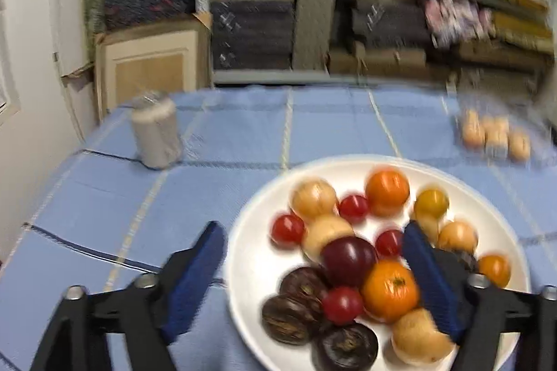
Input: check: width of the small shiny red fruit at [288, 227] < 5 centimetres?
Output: Yes
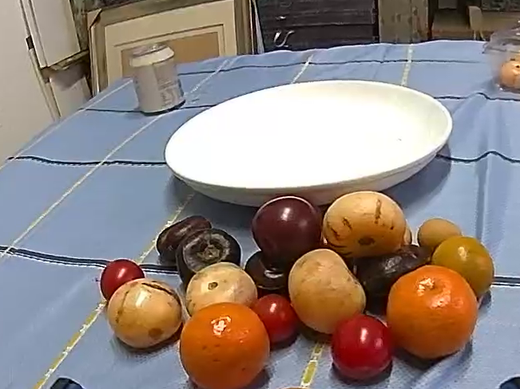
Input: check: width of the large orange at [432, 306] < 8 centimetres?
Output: Yes
